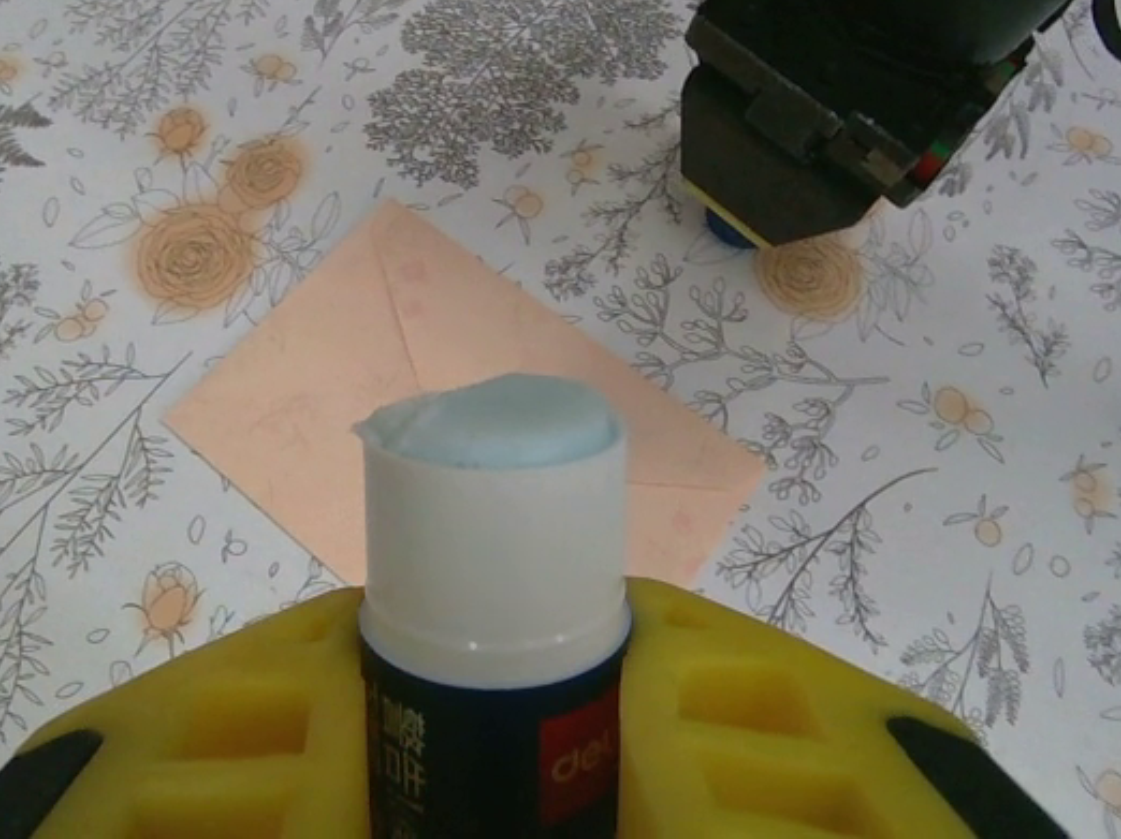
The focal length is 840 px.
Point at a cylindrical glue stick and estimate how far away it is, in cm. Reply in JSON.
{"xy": [495, 614], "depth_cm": 6.5}
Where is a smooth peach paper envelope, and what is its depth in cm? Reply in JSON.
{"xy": [398, 314], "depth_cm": 28.5}
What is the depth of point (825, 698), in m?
0.065
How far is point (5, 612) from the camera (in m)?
0.245
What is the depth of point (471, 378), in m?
0.277
